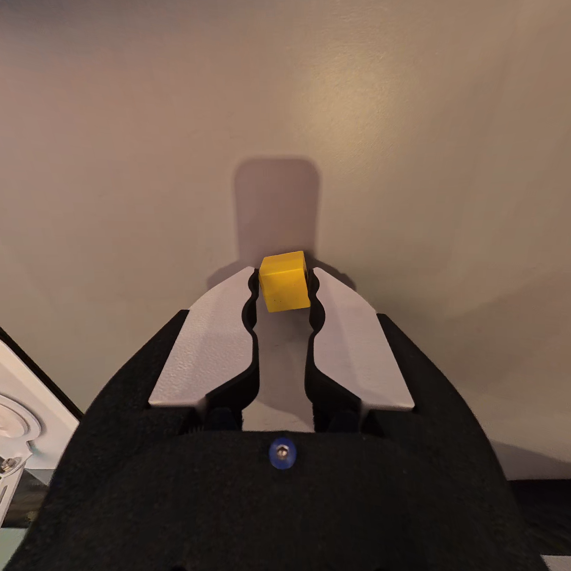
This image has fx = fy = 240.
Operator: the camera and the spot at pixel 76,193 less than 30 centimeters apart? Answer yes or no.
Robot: yes
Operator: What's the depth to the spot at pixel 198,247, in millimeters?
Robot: The spot at pixel 198,247 sits about 155 millimeters away.
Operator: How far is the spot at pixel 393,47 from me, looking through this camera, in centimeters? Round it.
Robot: 10 centimeters from the camera.
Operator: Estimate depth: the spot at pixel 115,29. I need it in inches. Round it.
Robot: Maybe 4 inches.
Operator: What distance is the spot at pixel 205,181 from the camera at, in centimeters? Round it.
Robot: I'd say 14 centimeters.
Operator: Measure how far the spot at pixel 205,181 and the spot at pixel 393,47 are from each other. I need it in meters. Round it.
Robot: Roughly 0.11 meters.
